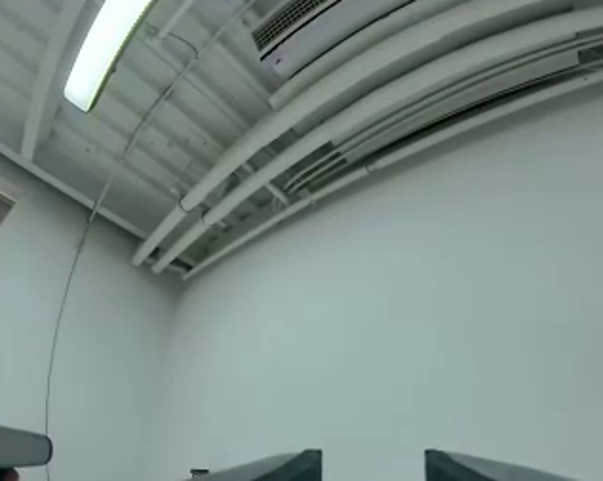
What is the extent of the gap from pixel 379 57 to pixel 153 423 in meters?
2.537

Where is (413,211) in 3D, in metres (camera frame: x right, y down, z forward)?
(0.458, -0.132, 1.151)

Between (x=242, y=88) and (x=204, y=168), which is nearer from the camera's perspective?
(x=242, y=88)

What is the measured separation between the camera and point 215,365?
154.4 centimetres

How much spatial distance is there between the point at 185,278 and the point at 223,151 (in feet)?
3.709

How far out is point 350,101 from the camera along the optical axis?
127.7cm

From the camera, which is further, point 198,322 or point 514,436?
point 198,322

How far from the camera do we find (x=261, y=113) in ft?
5.562

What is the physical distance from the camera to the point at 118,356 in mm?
1885

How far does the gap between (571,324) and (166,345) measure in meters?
2.568

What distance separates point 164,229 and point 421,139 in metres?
1.662

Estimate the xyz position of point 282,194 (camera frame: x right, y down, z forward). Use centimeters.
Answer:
(-11.0, -26.2, 170.6)

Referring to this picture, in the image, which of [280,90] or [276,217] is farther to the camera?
[276,217]

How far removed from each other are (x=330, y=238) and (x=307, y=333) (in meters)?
0.495

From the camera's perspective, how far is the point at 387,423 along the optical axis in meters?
0.715

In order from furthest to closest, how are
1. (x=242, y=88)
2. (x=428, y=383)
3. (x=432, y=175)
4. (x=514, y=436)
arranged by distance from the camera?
(x=242, y=88), (x=432, y=175), (x=428, y=383), (x=514, y=436)

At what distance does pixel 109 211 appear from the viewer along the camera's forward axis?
7.263ft

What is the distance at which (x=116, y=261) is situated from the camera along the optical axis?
7.368ft

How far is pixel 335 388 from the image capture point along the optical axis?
918 mm

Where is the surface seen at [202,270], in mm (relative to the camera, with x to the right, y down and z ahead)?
(-829, 232, 2413)

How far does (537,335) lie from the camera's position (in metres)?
0.565

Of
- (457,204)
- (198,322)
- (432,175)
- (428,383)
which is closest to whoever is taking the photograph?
(428,383)

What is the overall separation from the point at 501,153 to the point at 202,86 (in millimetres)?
1535
